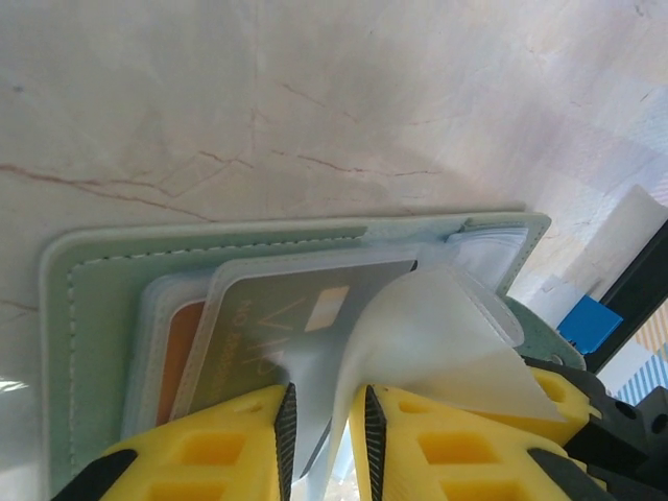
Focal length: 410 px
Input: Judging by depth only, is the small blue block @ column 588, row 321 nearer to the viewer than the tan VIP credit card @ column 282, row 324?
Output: no
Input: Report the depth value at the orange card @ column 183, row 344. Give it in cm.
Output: 6.7 cm
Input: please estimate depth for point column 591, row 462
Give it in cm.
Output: 11.6 cm
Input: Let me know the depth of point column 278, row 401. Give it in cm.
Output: 7.9 cm
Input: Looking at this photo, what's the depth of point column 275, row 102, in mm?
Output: 61 mm
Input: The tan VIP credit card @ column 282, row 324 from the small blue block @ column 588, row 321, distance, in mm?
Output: 359 mm
